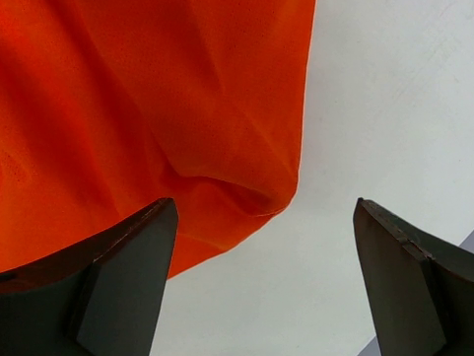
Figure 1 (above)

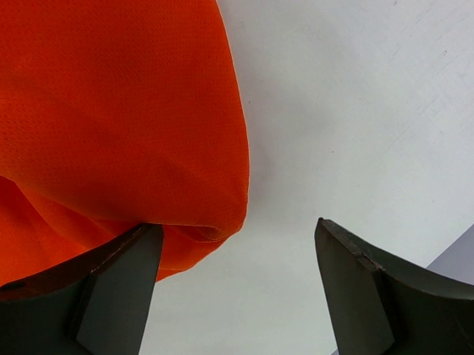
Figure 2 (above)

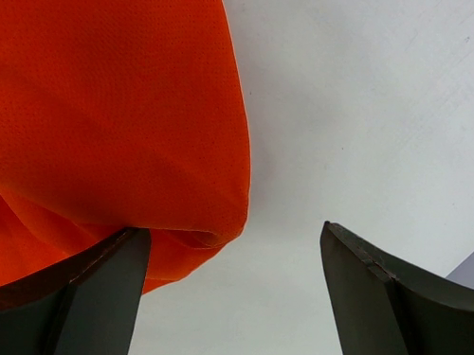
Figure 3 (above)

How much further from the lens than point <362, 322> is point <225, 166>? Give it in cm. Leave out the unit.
6.5
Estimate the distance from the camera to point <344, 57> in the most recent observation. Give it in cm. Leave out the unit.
17.9
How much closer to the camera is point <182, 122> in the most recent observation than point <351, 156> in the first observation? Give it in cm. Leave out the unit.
10.5
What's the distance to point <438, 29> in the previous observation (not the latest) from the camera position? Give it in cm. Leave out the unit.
18.8
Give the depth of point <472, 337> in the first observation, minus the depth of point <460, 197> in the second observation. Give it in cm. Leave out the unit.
-24.6
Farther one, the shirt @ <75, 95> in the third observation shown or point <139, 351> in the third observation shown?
point <139, 351> in the third observation shown
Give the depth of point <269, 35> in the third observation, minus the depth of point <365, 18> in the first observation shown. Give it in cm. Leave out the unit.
-4.3
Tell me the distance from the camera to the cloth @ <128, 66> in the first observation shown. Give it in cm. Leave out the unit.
15.7
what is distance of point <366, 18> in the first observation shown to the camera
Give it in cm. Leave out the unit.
20.1
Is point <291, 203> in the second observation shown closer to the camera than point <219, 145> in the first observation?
no
